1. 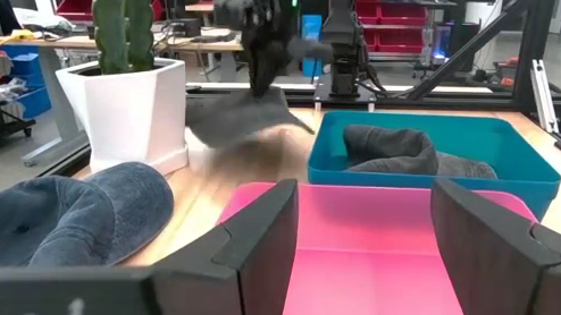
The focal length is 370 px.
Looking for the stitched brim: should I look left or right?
Left.
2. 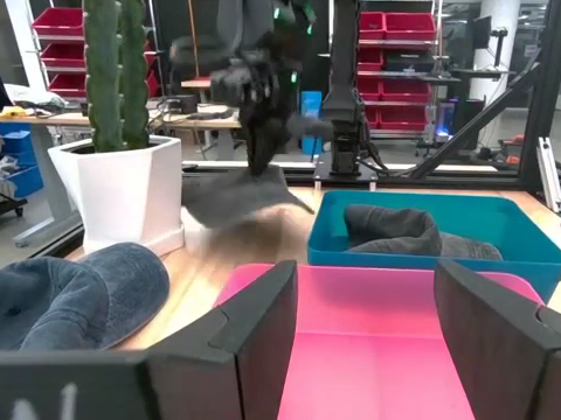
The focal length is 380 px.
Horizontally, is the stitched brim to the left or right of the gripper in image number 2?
Left.
